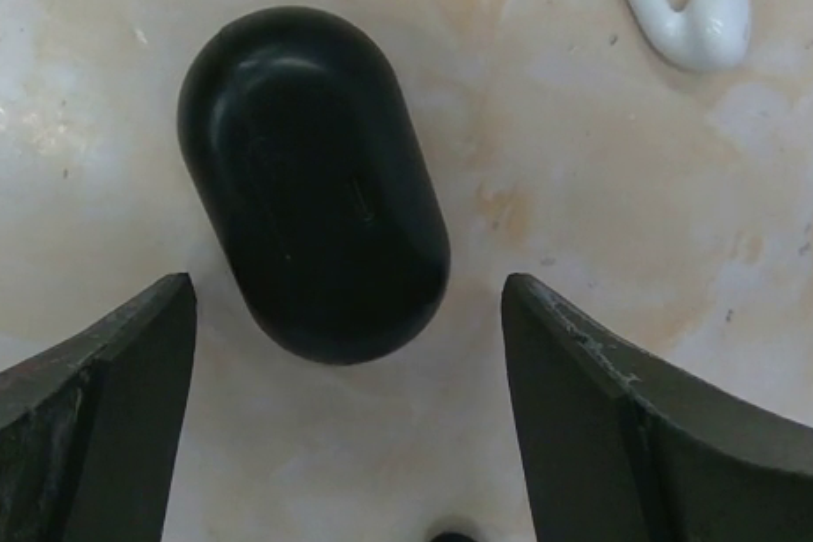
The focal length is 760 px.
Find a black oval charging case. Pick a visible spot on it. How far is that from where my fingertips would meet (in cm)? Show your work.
Where the fingertips would meet: pixel (347, 300), depth ≈ 14.9 cm
Black oval charging case: pixel (303, 155), depth ≈ 12.5 cm
Forward = object depth − fingertip depth = 12.5 − 14.9 = -2.4 cm
Right of the fingertips ≈ -0.7 cm
Down from the fingertips ≈ -2.7 cm
Distance = √(forward² + right² + down²) = √((-2.4)² + (-0.7)² + (-2.7)²) = 3.7 cm
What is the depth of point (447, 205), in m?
0.16
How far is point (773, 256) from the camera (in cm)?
17.0
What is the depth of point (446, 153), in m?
0.15
